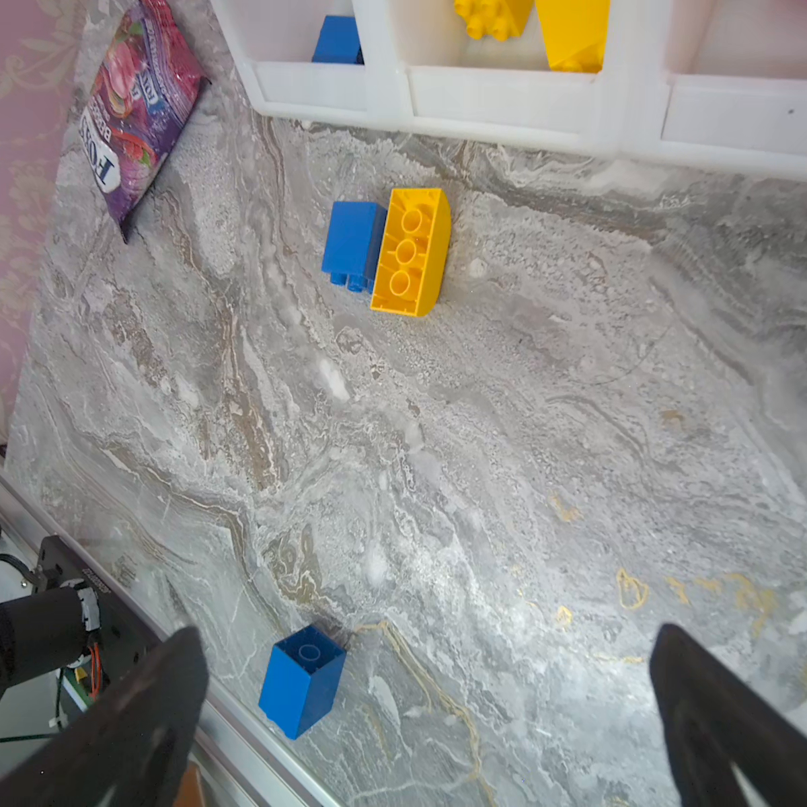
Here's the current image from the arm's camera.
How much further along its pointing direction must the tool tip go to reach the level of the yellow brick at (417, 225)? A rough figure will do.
21 cm.

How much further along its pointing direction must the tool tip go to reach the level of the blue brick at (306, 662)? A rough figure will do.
11 cm.

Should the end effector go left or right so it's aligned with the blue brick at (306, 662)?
Left.

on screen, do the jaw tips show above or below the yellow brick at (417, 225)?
Below.

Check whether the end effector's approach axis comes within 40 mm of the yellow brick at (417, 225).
No.

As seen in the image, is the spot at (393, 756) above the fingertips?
No.

